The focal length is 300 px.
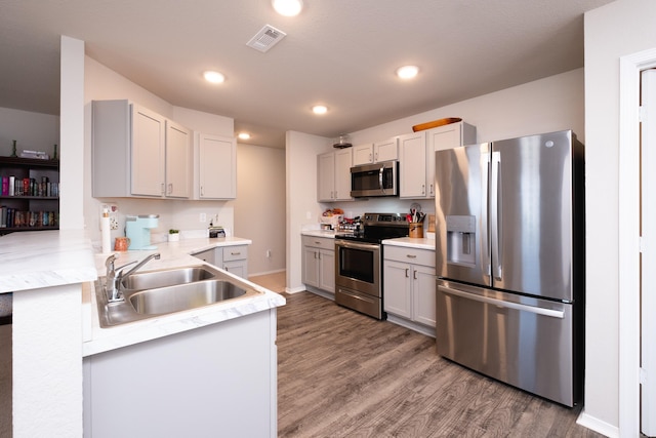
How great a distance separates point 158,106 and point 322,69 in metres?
1.86

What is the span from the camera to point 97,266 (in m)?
1.92

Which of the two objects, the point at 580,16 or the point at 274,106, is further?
the point at 274,106

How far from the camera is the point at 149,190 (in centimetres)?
262

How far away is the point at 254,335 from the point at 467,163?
75.8 inches

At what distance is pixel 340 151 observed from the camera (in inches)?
168

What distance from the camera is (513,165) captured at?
6.66 ft

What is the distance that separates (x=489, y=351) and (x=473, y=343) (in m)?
0.12

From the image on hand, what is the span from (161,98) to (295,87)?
151 cm

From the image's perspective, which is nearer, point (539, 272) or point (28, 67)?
point (539, 272)

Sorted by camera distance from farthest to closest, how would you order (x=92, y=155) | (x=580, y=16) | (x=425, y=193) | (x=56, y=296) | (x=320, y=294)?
(x=320, y=294), (x=425, y=193), (x=92, y=155), (x=580, y=16), (x=56, y=296)

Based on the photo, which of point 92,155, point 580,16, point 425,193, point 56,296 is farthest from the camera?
point 425,193

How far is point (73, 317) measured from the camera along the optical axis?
0.73 m

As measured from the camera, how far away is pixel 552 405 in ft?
6.32

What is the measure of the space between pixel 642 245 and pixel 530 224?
1.70ft

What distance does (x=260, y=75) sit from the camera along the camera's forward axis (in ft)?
8.65

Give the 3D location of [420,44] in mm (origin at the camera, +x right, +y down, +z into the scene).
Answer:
(666, -1252, 2154)

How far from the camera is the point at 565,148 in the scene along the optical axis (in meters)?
1.83

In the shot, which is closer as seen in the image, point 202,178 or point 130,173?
point 130,173

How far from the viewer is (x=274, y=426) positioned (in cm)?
125

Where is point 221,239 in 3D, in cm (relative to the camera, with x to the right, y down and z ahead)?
(-123, 24, 348)

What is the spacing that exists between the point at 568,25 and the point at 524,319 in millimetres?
1925

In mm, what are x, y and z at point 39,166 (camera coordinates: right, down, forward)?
(-3671, -665, 3814)
